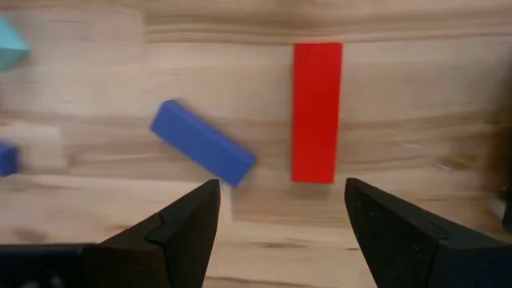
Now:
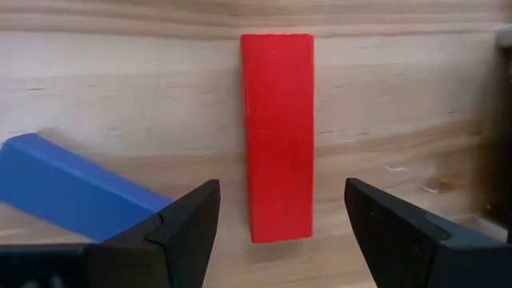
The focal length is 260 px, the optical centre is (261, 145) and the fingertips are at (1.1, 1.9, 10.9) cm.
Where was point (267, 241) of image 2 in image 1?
[302, 181]
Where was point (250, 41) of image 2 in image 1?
[299, 48]
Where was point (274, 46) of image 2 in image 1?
[314, 52]
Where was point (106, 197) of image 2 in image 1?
[211, 141]
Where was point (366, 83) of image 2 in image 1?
[390, 77]
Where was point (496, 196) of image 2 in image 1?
[509, 180]
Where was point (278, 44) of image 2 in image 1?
[317, 50]
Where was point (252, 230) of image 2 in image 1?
[292, 173]
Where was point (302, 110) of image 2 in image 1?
[330, 98]
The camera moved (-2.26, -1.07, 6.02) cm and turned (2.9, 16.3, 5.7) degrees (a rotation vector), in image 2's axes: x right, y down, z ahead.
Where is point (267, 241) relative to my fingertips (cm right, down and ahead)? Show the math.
Match in image 1: (302, 181)
Lens distortion: small
With the camera's turn undone = (302, 181) rotated by (-2.9, -16.3, -5.7) degrees = (232, 194)
Disparity in y = 194 − 241 = -47 px
Pixels from centre = 194 − 145 = 49 px
Depth = (focal length × move down − pixels from centre × move ahead) / disparity = (260 × (-1.07) − 49 × 6.02) / (-47) = (-278.2 − 294.98) / (-47) = -573.18 / (-47) = 12.2 cm
Right of the camera = (x − centre x) × depth / focal length = (267 − 261) × 12.2 / 260 = 0.3 cm
Down from the camera = (y − centre y) × depth / focal length = (241 − 145) × 12.2 / 260 = 4.5 cm
From the fingertips = (right, down, depth) − fingertips = (0.3, 4.5, 12.2) − (1.1, 1.9, 10.9) = (-0.8, 2.6, 1.3) cm
Between the fingers? no
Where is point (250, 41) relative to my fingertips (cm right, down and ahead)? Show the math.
Match in image 1: (299, 48)
Lens distortion: small
With the camera's turn undone = (299, 48) rotated by (-2.9, -16.3, -5.7) degrees = (216, 63)
Disparity in x = 216 − 250 = -34 px
Pixels from centre = 216 − 261 = -45 px
Depth = (focal length × move right − pixels from centre × move ahead) / disparity = (260 × (-2.26) − (-45) × 6.02) / (-34) = (-587.6 − (-270.9)) / (-34) = -316.7 / (-34) = 9.3 cm
Right of the camera = (x − centre x) × depth / focal length = (250 − 261) × 9.3 / 260 = -0.4 cm
Down from the camera = (y − centre y) × depth / focal length = (41 − 145) × 9.3 / 260 = -3.7 cm
From the fingertips = (right, down, depth) − fingertips = (-0.4, -3.7, 9.3) − (1.1, 1.9, 10.9) = (-1.5, -5.6, -1.6) cm
Between the fingers? no
